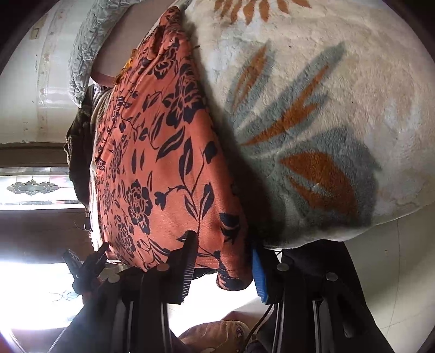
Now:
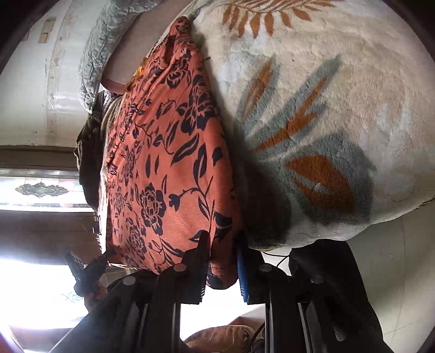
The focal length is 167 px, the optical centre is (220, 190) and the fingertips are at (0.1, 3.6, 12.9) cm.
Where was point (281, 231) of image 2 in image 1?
[274, 233]
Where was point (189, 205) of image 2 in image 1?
[175, 204]
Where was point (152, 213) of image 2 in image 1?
[139, 211]
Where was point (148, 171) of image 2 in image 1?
[134, 167]
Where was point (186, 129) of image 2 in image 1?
[171, 121]
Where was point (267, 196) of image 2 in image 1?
[258, 196]
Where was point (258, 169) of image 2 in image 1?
[248, 166]
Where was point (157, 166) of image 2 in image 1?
[142, 162]
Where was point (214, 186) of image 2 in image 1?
[202, 184]
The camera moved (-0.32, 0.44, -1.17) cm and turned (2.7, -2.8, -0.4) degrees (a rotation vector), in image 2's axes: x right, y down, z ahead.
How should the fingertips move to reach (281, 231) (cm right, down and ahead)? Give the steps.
In image 1: (274, 233)
Lens distortion: too large to triangulate
Depth by eye ≈ 11.5 cm
Right of the camera ≈ 4.6 cm
Down from the camera ≈ 3.0 cm
Offset = (right, down, depth) - fingertips = (4.6, 3.0, 11.5) - (0.1, 3.6, 12.9) = (4.5, -0.6, -1.4) cm
Is that point where the fingertips would close? maybe
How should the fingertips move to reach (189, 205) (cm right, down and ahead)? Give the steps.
In image 1: (175, 204)
Lens distortion: small
Corrected for the turn = (175, 204) rotated by (-2.7, 2.8, 0.4) degrees = (183, 211)
Disparity in x = 183 - 189 = -6 px, too small to triangulate
Depth by eye ≈ 15.8 cm
Right of the camera = (x - centre x) · depth / focal length = (189 - 220) · 15.8 / 167 = -2.9 cm
Down from the camera = (y - centre y) · depth / focal length = (205 - 190) · 15.8 / 167 = 1.4 cm
Offset = (right, down, depth) - fingertips = (-2.9, 1.4, 15.8) - (0.1, 3.6, 12.9) = (-3.0, -2.2, 2.9) cm
Is that point where the fingertips would close? no
